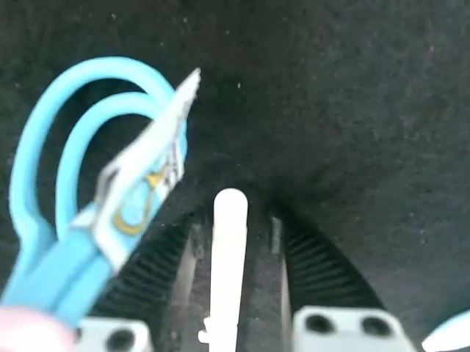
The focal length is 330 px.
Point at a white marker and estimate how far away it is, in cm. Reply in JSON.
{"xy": [230, 203], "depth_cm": 11.6}
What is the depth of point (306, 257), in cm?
9.9
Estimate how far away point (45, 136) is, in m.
0.106
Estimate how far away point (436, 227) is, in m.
0.117
